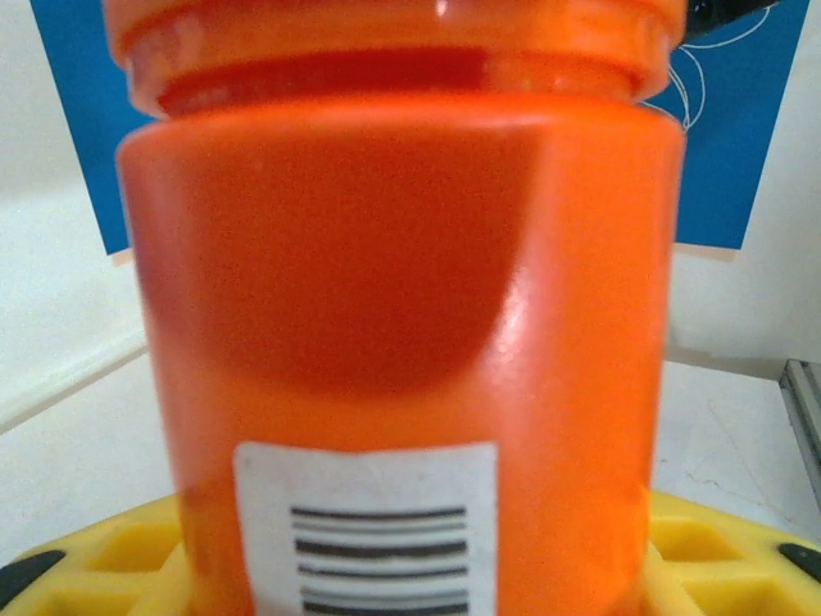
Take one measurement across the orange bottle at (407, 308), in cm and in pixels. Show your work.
Real size ≈ 5.6 cm
Opposite edges: (144, 308), (665, 308)
Size in pixels = 665 - 144 = 521 px
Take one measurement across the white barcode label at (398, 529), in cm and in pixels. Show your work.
Real size ≈ 2.6 cm
Opposite edges: (241, 529), (495, 529)
Size in pixels = 495 - 241 = 254 px
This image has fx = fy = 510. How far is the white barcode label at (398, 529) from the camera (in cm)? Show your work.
Depth = focal length · real size / size in pixels = 510 · 2.6 / 254 = 5.2 cm
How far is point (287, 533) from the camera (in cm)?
5.0
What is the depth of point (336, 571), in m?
0.050
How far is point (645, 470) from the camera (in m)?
0.058
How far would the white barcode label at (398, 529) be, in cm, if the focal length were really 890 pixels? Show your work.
Depth = focal length · real size / size in pixels = 890 · 2.6 / 254 = 9.1 cm
